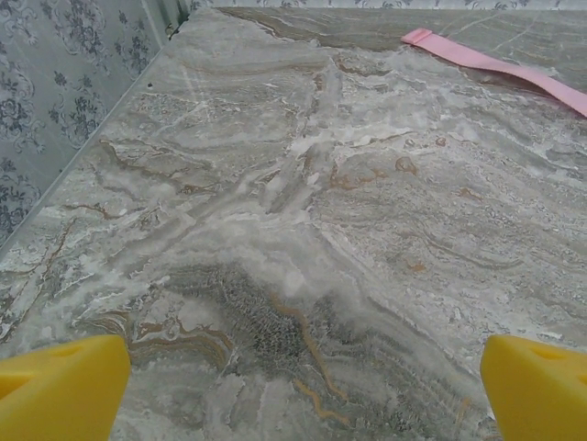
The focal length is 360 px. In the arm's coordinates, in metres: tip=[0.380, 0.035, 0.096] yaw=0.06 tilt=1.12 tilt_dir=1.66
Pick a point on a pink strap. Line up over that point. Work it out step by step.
Pink strap: at (500, 67)
Spot straight below the gripper: (316, 416)
Gap right in the image: about 0.155 m
Gap up in the image: about 0.242 m
Image right, in the arm's axes = (cos(yaw), sin(yaw)) = (cos(0.06), sin(0.06)) = (0.998, 0.060)
Image up, in the arm's axes = (-sin(yaw), cos(yaw)) = (-0.060, 0.998)
Move = gap right * image right + gap up * image up = 0.155 * (0.998, 0.060) + 0.242 * (-0.060, 0.998) = (0.140, 0.251) m
Goal = tip + move = (0.380, 0.035) + (0.140, 0.251) = (0.520, 0.286) m
Length of the move = sqrt(0.140^2 + 0.251^2) = 0.287 m
Lined up before moving (within 0.02 m)? 0.287 >= 0.02, so no
